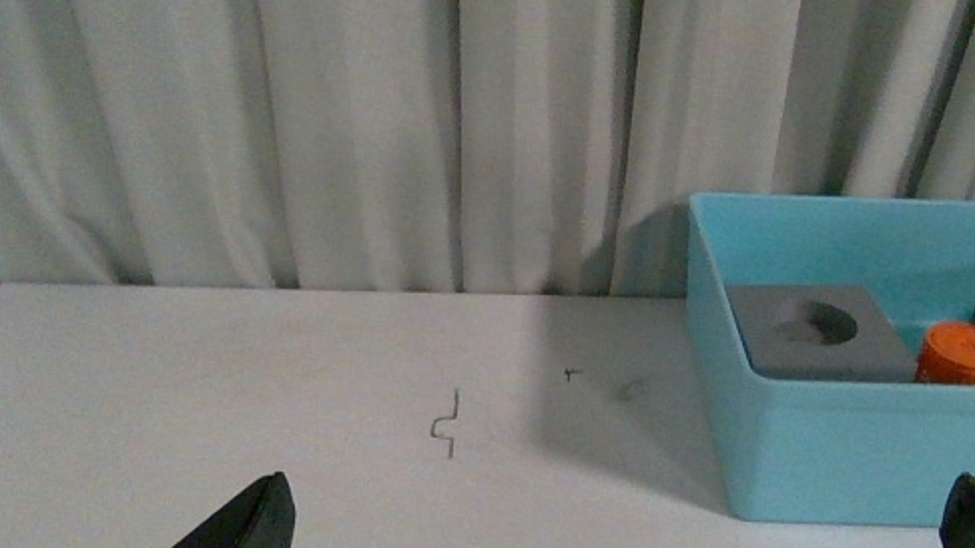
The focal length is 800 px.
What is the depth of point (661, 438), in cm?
50.7
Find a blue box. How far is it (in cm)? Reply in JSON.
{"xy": [817, 452], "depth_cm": 40.9}
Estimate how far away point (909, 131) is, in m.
0.575
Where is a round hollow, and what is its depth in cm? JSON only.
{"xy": [803, 322], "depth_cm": 49.6}
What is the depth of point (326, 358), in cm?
57.7
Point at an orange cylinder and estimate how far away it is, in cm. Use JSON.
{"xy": [959, 352], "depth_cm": 44.8}
